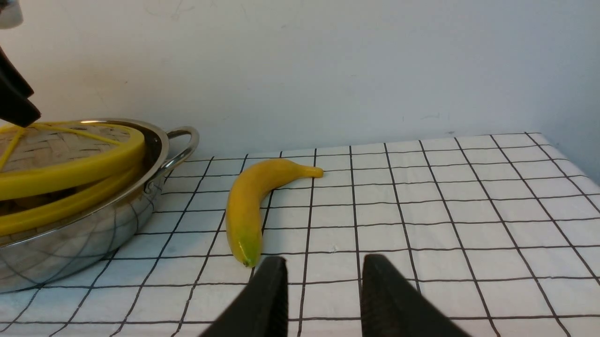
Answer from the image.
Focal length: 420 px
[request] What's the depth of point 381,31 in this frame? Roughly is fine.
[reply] It's about 48 cm away.
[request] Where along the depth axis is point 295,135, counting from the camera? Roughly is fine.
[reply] It's 56 cm away.
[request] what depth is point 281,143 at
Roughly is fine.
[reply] About 57 cm.
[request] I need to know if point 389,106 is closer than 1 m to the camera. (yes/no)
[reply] Yes
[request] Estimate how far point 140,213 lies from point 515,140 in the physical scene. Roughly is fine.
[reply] 43 cm
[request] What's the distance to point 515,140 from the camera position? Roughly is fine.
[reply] Roughly 51 cm.
